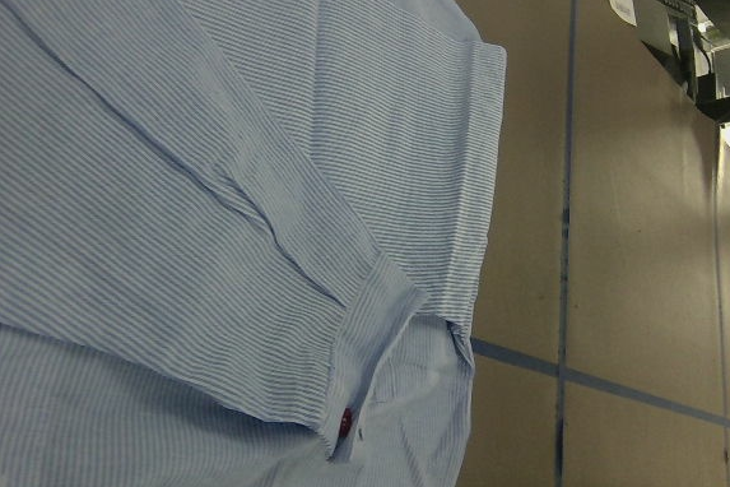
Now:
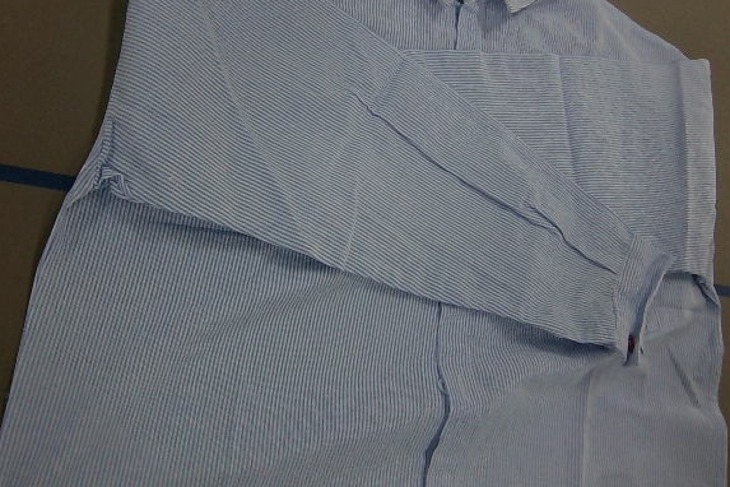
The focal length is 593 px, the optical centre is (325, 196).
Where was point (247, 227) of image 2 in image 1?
out of view
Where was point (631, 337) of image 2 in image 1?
[348, 412]
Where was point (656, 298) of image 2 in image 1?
[395, 352]
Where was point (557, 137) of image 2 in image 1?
[296, 83]
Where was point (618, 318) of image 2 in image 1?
[333, 380]
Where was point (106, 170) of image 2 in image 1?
out of view
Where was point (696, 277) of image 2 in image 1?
[450, 325]
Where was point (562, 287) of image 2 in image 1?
[255, 319]
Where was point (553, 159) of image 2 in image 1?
[283, 114]
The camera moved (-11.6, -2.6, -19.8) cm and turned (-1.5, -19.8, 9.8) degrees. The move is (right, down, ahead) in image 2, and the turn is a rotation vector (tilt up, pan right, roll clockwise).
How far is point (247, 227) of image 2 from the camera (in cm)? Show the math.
Same point in image 1: out of view, so can't triangulate
Estimated depth ~ 38.1 cm
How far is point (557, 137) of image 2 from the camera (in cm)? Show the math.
Same point in image 1: (296, 83)
Lens distortion: small
With the camera's turn undone = (296, 83) rotated by (1.5, 19.8, -9.8) degrees = (484, 51)
Shift in y = 51 - 137 = -86 px
Pixels from centre = 51 - 196 = -145 px
Depth = (focal length * move down - pixels from centre * move ahead) / shift = (593 * (-2.6) - (-145) * (-19.8)) / (-86) = (-1541.8 - 2871) / (-86) = -4412.8 / (-86) = 51.3 cm
